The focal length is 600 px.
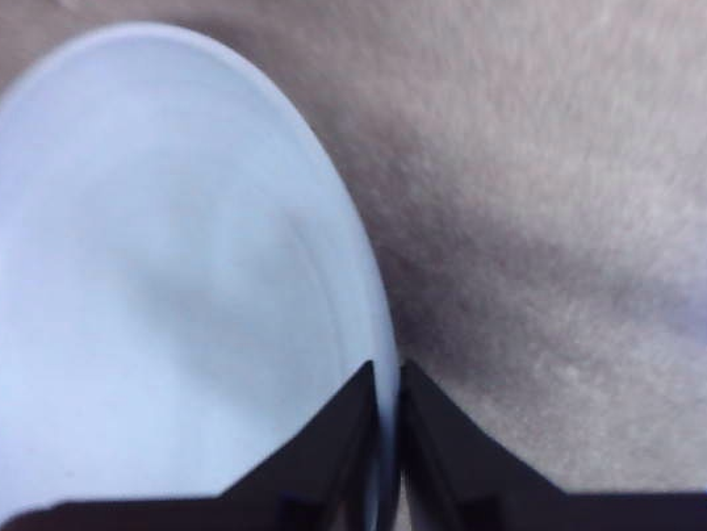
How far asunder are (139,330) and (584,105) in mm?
151

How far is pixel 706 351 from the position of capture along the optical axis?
0.149 metres

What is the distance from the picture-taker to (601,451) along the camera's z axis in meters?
0.159

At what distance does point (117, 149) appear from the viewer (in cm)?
19.4

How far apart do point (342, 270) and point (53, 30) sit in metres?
0.141

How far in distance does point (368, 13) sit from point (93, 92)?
0.298 feet

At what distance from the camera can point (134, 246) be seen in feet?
0.647

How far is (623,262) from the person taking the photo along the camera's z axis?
15.5 centimetres

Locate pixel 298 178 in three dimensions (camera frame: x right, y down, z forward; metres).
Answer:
(-0.015, -0.025, 0.171)

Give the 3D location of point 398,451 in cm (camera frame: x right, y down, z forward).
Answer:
(0.9, 3.6, 11.6)

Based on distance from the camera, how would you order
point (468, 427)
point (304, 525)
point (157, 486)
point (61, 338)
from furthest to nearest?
point (61, 338) → point (157, 486) → point (468, 427) → point (304, 525)

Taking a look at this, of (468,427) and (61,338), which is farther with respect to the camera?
(61,338)

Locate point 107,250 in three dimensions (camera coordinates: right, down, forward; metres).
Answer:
(-0.080, -0.005, 0.202)

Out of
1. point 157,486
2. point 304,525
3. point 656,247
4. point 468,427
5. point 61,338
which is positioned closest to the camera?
point 304,525

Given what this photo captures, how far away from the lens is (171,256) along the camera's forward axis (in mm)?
192

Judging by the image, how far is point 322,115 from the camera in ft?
0.594

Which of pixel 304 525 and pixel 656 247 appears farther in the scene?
pixel 656 247

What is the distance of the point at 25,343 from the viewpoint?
21.4 centimetres

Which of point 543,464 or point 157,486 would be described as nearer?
point 543,464

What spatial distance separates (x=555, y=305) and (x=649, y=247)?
2.8cm

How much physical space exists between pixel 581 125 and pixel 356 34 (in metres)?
0.070

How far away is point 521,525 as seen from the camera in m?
0.053

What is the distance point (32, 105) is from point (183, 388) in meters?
0.108
